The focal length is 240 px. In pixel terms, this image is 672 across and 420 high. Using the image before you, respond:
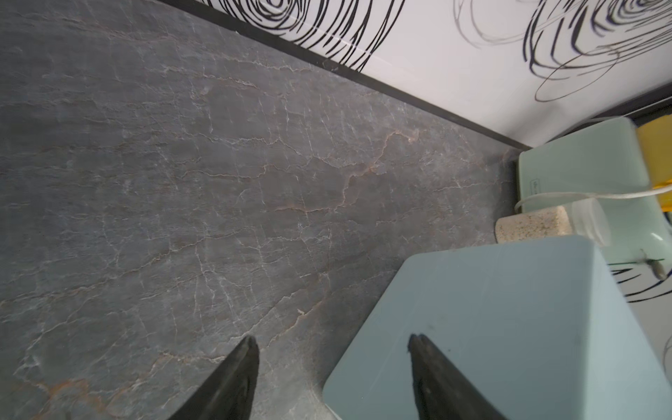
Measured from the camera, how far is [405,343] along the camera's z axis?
18.4 cm

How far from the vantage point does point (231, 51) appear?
23.7 centimetres

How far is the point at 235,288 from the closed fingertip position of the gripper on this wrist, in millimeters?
126

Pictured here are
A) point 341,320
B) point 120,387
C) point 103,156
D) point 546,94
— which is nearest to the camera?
point 120,387

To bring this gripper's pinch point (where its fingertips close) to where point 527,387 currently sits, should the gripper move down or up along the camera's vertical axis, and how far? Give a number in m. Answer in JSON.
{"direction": "down", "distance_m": 0.027}

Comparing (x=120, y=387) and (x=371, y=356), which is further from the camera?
(x=371, y=356)

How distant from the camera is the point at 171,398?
0.520 ft

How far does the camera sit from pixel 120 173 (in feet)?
0.563

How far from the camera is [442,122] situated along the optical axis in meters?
0.406

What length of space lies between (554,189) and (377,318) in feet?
1.330

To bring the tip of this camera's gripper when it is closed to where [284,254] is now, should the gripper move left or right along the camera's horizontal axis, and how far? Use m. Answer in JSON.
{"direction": "left", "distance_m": 0.046}

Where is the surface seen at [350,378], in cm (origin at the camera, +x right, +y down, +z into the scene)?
(1.4, 12.7, 19.2)

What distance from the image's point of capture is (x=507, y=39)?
351mm

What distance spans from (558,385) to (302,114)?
27.2 centimetres

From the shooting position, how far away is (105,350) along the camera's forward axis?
148 millimetres

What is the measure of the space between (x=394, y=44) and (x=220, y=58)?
23.8 centimetres

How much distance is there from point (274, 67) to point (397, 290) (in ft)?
0.862

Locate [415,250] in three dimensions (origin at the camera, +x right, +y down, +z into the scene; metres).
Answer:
(0.107, 0.047, 0.306)

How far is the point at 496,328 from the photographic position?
0.144m

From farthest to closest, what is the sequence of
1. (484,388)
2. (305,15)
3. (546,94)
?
(546,94) > (305,15) > (484,388)

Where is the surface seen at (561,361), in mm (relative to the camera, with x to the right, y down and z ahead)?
(108, 66, 111)

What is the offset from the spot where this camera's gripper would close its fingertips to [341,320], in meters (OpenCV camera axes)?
(0.008, 0.050, 0.137)

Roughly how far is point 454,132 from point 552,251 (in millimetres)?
307

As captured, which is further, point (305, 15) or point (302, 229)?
point (305, 15)

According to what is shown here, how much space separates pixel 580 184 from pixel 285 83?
47.8 cm

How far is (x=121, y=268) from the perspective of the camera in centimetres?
16.0
